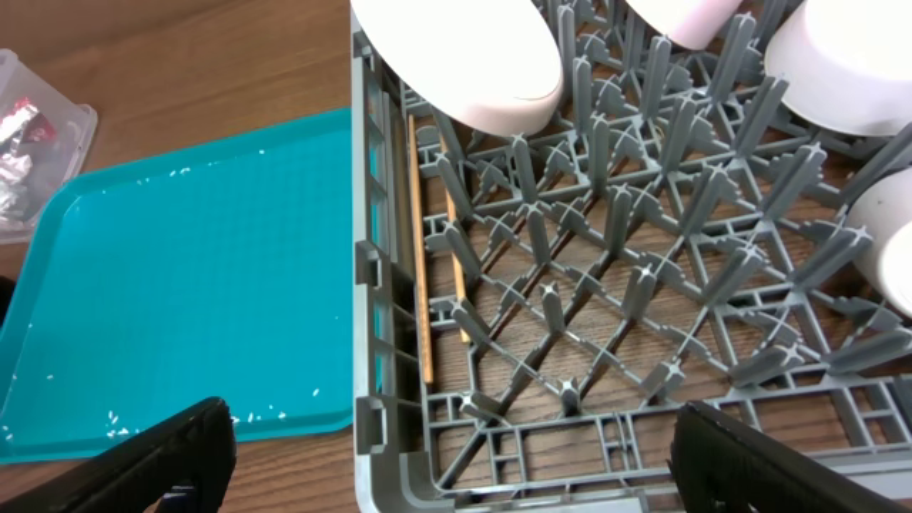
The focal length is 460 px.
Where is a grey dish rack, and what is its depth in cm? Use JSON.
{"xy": [673, 157], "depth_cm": 33.2}
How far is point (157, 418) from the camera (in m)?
0.40
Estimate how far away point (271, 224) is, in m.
0.45
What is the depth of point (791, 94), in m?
0.30
